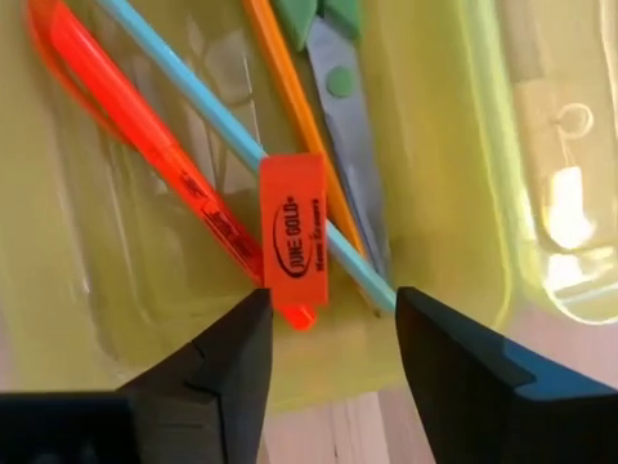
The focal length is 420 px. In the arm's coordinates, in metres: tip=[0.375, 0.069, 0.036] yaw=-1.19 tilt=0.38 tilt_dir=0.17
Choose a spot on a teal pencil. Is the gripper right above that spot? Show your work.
Teal pencil: pixel (191, 77)
Where the gripper would land: (321, 286)
Offset right in the image ≈ -0.046 m
Offset up in the image ≈ 0.069 m
Image right, in the arm's axes = (cos(yaw), sin(yaw)) = (cos(-1.19), sin(-1.19)) = (0.372, -0.928)
Image up, in the arm's axes = (-sin(yaw), cos(yaw)) = (0.928, 0.372)
Move = offset right × image right + offset up × image up = -0.046 × (0.372, -0.928) + 0.069 × (0.928, 0.372) = (0.047, 0.068) m
Target = tip + move = (0.375, 0.069) + (0.047, 0.068) = (0.422, 0.137) m
Length of the move = √(0.047² + 0.068²) = 0.083 m
Lined up (within 0.02 m)? 0.083 ≥ 0.02, so no
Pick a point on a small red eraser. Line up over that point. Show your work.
Small red eraser: pixel (294, 242)
Where the gripper would land: (321, 286)
Offset right in the image ≈ -0.013 m
Offset up in the image ≈ 0.016 m
Image right, in the arm's axes = (cos(yaw), sin(yaw)) = (cos(-1.19), sin(-1.19)) = (0.372, -0.928)
Image up, in the arm's axes = (-sin(yaw), cos(yaw)) = (0.928, 0.372)
Move = offset right × image right + offset up × image up = -0.013 × (0.372, -0.928) + 0.016 × (0.928, 0.372) = (0.010, 0.018) m
Target = tip + move = (0.375, 0.069) + (0.010, 0.018) = (0.385, 0.087) m
Length of the move = √(0.010² + 0.018²) = 0.021 m
Lined up to begin with (within 0.02 m)? 0.021 ≥ 0.02, so no
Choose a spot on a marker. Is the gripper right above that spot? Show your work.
Marker: pixel (126, 116)
Where the gripper would land: (321, 286)
Offset right in the image ≈ -0.064 m
Offset up in the image ≈ 0.053 m
Image right, in the arm's axes = (cos(yaw), sin(yaw)) = (cos(-1.19), sin(-1.19)) = (0.372, -0.928)
Image up, in the arm's axes = (-sin(yaw), cos(yaw)) = (0.928, 0.372)
Move = offset right × image right + offset up × image up = -0.064 × (0.372, -0.928) + 0.053 × (0.928, 0.372) = (0.025, 0.079) m
Target = tip + move = (0.375, 0.069) + (0.025, 0.079) = (0.400, 0.148) m
Length of the move = √(0.025² + 0.079²) = 0.083 m
Lined up (within 0.02 m)? 0.083 ≥ 0.02, so no
